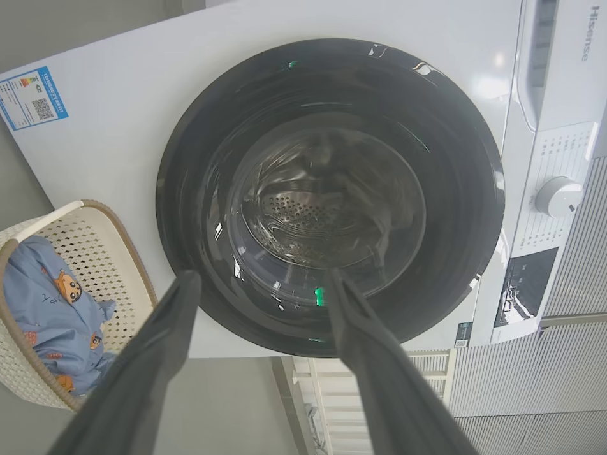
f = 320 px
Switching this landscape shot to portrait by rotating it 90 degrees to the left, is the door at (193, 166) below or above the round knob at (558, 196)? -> below
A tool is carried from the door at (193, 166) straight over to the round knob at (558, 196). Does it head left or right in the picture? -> right
